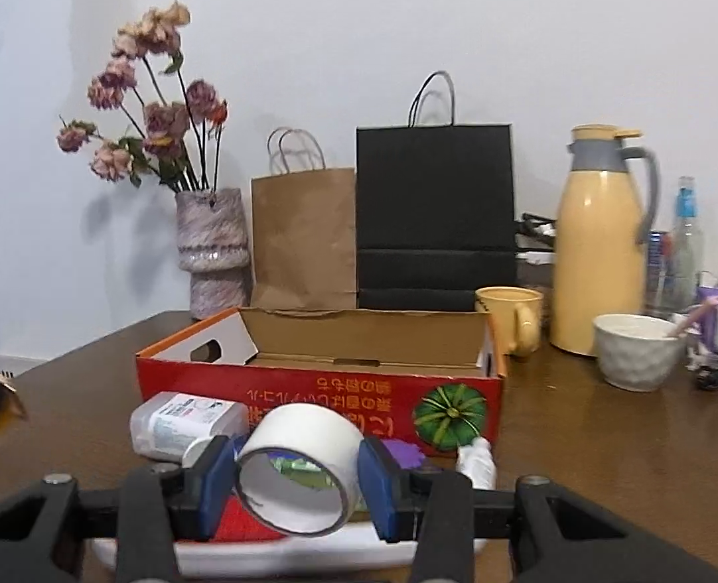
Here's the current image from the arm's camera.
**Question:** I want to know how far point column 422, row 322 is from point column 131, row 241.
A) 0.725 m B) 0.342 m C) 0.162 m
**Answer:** A

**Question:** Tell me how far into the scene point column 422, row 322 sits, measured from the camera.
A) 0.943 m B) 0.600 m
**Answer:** B

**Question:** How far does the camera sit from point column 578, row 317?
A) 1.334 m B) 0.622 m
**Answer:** B

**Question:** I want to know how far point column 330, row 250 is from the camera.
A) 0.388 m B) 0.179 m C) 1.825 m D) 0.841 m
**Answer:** D

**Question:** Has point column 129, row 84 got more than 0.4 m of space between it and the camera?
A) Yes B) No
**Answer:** A

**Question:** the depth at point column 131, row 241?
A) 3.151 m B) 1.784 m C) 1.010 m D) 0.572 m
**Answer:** C

